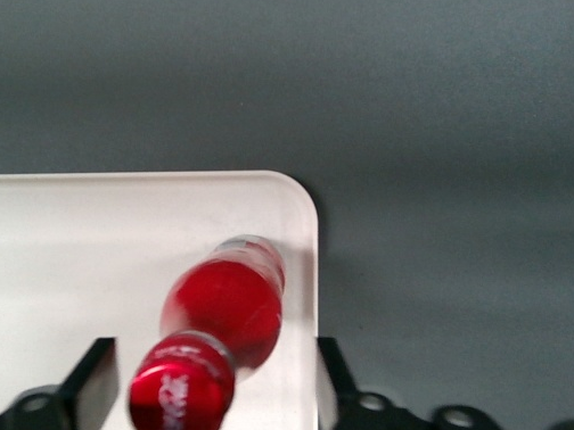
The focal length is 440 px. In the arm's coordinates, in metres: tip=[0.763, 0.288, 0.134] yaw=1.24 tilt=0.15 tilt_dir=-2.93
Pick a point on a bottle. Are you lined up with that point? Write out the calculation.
Bottle: pixel (224, 313)
Going straight down, the gripper lands at: (209, 354)
Error right in the picture: about 0.007 m
Error up in the picture: about 0.015 m
Picture right, in the arm's axes = (cos(yaw), sin(yaw)) = (cos(1.24), sin(1.24)) = (0.325, 0.946)
Picture up, in the arm's axes = (-sin(yaw), cos(yaw)) = (-0.946, 0.325)
Move = error right * picture right + error up * picture up = 0.007 * (0.325, 0.946) + 0.015 * (-0.946, 0.325) = (-0.012, 0.011) m
New position = tip + move = (0.763, 0.288) + (-0.012, 0.011) = (0.751, 0.299) m
Distance to move = sqrt((-0.012)^2 + 0.011^2) = 0.016 m
Lined up (within 0.02 m)? 0.016 < 0.02, so yes
